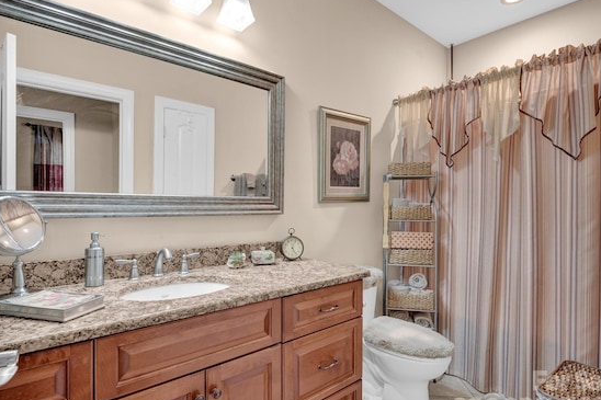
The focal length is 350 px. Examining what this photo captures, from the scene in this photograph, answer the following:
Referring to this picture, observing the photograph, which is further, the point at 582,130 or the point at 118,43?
the point at 582,130

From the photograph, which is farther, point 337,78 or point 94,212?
point 337,78

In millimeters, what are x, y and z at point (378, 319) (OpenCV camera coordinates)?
(484, 741, 2186)

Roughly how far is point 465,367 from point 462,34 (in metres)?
2.58

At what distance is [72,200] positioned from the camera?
128 cm

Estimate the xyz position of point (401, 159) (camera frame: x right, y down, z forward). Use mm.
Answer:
(791, -317, 2769)

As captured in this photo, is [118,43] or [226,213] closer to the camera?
[118,43]

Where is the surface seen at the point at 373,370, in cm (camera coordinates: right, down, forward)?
(44, 104, 214)

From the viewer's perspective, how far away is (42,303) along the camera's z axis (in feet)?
3.05

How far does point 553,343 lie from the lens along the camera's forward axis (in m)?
2.09

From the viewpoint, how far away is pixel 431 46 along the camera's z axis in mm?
3025

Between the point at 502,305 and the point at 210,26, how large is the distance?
235 centimetres

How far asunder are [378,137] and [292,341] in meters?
1.73

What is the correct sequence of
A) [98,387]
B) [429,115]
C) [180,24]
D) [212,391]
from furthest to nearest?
[429,115]
[180,24]
[212,391]
[98,387]

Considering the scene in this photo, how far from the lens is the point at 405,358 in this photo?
6.02 feet

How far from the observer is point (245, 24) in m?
1.70

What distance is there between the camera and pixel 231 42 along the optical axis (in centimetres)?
175

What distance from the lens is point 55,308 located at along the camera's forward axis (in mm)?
884

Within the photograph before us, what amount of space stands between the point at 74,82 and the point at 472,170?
2.29 metres

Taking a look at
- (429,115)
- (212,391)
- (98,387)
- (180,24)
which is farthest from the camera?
(429,115)

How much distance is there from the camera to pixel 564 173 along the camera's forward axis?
206cm

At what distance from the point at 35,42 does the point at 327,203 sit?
1588mm

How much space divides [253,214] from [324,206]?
0.54 m
